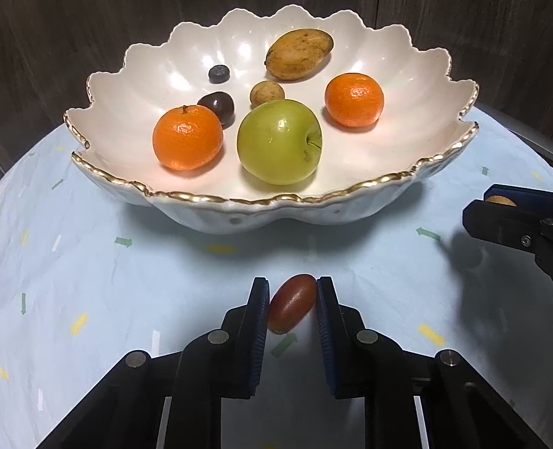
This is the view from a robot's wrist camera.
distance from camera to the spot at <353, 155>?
17.7 centimetres.
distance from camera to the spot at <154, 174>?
15.9 centimetres.
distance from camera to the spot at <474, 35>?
24.1 centimetres.
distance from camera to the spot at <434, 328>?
11.4 centimetres.
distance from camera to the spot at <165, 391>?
6.8 centimetres.
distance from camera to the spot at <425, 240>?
14.3 centimetres.
